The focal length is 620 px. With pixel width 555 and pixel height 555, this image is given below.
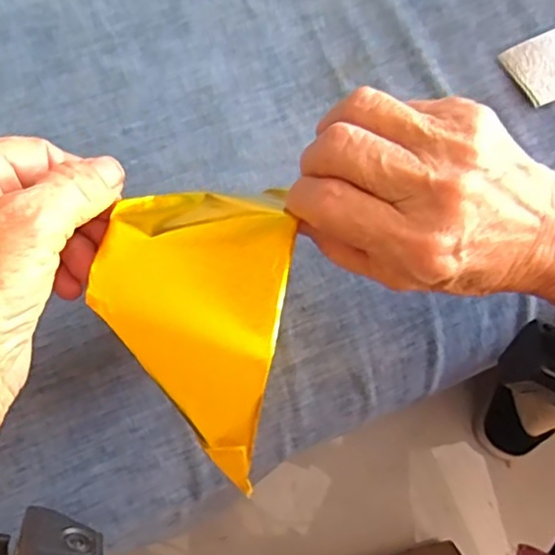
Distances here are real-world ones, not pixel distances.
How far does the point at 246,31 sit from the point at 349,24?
0.065 meters

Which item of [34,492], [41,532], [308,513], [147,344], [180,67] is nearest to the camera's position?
[41,532]

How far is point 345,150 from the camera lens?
0.815 ft

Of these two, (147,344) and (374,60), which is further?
(374,60)

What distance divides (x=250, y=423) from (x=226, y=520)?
49.1cm

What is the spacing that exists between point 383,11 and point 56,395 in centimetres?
30.8

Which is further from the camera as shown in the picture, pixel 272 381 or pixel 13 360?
pixel 272 381

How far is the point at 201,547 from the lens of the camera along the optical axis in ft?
2.212

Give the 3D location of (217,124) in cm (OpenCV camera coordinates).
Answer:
(-3.7, -9.1, 37.8)

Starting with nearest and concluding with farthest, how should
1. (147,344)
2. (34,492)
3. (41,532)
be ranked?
(41,532)
(147,344)
(34,492)

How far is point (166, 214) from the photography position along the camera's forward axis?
0.273 metres

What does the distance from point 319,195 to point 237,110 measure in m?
0.152

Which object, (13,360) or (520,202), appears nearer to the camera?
(13,360)

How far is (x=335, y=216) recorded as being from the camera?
25.1cm

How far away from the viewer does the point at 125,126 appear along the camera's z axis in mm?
370

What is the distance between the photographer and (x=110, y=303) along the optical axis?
0.248m

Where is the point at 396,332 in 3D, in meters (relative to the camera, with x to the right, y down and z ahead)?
(0.064, 0.031, 0.353)

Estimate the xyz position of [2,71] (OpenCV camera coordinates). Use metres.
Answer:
(-0.167, -0.124, 0.372)

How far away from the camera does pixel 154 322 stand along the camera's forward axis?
0.811 ft

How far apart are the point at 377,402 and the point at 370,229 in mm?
146

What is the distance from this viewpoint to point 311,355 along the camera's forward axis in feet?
1.112

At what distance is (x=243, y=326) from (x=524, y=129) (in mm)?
237

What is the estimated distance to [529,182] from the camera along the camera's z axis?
279mm
